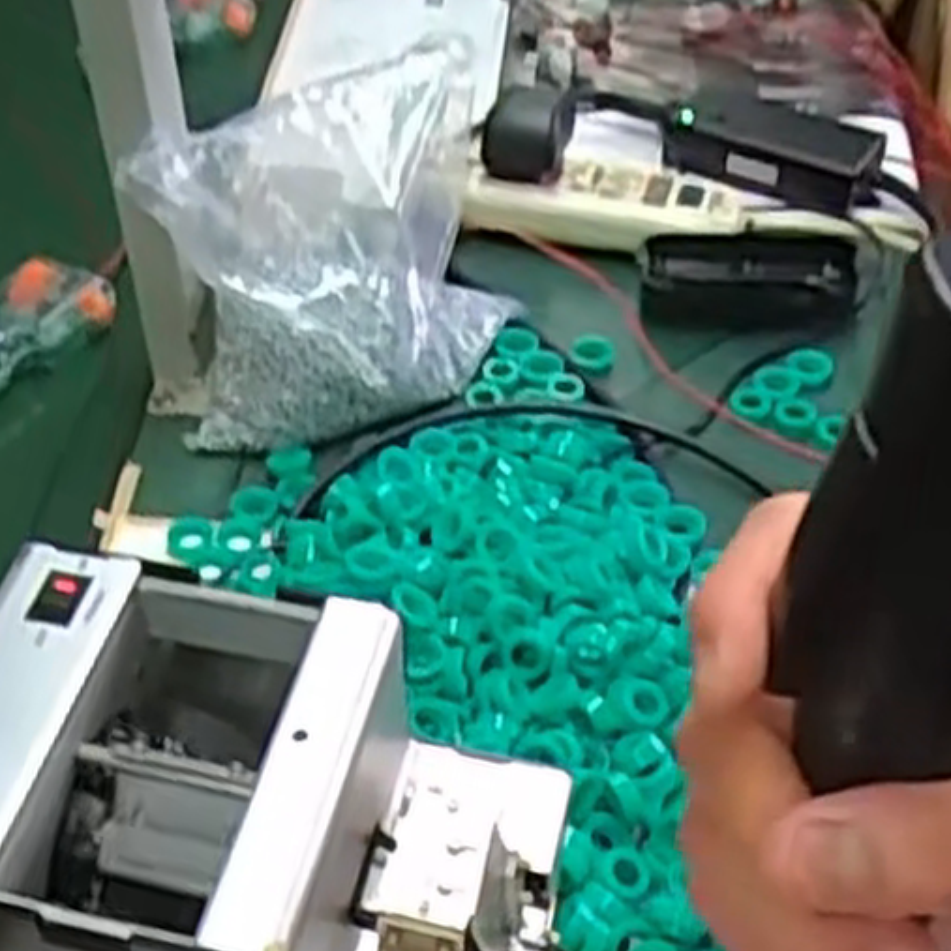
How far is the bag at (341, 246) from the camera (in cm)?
70.8
